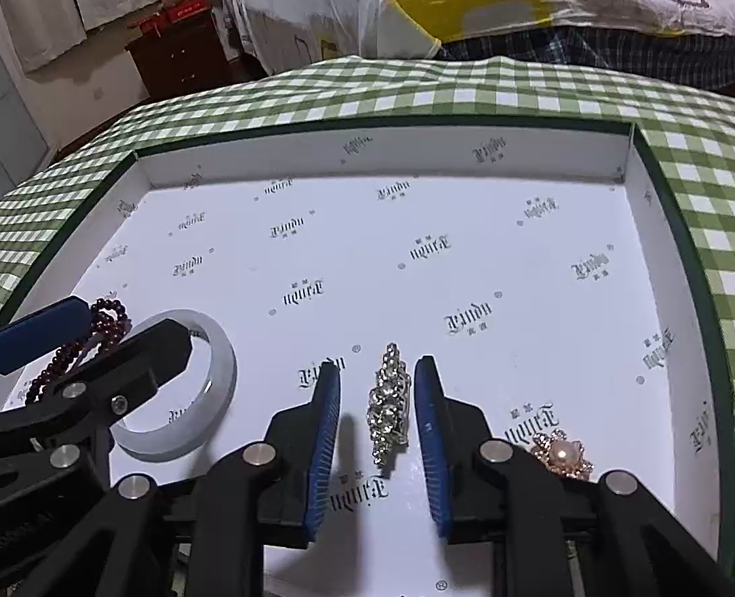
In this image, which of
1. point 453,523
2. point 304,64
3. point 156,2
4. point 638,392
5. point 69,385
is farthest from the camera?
point 156,2

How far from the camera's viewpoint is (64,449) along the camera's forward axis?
6.5 cm

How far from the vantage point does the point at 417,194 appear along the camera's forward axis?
0.211 m

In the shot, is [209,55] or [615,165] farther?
[209,55]

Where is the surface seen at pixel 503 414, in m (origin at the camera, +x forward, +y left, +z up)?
(0.131, -0.045, -0.039)

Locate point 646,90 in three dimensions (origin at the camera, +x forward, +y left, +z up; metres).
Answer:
(0.294, -0.268, 0.195)

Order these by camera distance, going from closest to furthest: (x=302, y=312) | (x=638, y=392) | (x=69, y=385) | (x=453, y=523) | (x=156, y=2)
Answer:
1. (x=453, y=523)
2. (x=69, y=385)
3. (x=638, y=392)
4. (x=302, y=312)
5. (x=156, y=2)

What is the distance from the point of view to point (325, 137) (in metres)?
0.223

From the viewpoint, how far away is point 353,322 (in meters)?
0.168

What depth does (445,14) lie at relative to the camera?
15.16 inches

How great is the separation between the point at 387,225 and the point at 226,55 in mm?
2313

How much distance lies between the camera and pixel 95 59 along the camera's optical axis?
171.5 cm

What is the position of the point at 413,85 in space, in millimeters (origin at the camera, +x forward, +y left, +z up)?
(280, -34, 158)

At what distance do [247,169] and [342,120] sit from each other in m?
0.075

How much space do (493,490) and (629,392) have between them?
85 mm

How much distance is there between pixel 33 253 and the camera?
28.2cm

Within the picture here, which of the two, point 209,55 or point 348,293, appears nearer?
point 348,293

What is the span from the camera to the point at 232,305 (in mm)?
188

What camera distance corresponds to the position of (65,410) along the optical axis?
0.077 meters

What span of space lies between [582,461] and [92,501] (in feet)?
0.425

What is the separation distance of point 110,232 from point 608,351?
305 millimetres

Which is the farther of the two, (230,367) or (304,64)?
(304,64)

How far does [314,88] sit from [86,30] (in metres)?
2.218
